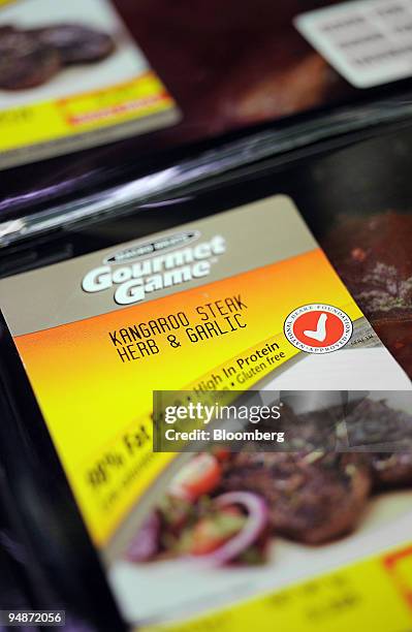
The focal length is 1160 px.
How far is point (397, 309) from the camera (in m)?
0.365
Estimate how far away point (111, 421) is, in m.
0.334
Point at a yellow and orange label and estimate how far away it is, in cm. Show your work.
Position in the image: (127, 385)
Edge pixels: (56, 444), (325, 258)
Apparent size = √((325 − 56)² + (444 − 258)²) = 327 px
Real size ≈ 9.8 cm
Distance from the camera = focal length × real size / apparent size = 1160 × 9.8 / 327 = 34.8 cm
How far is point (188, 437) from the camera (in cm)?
33.1
